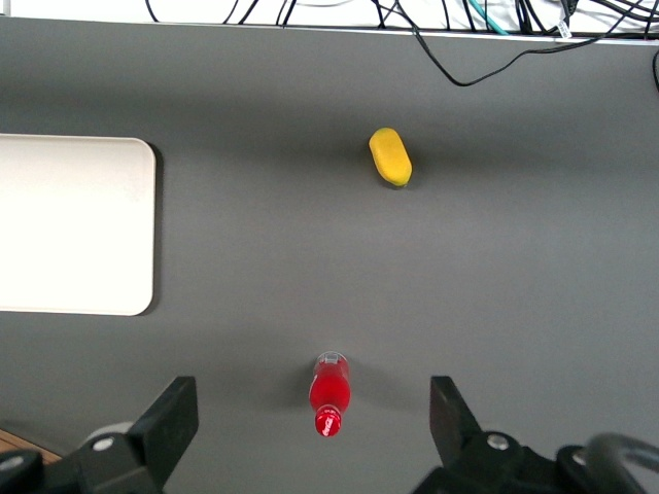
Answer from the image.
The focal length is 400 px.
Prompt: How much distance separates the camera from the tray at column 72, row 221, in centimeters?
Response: 60.0 cm.

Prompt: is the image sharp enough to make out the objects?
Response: yes, reasonably sharp

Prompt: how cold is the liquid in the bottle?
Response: can't tell from a photo

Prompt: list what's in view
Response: red bottle, yellow object, white tray-like panel, black cables, gripper fingers

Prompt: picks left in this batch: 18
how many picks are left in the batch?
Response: 18 picks

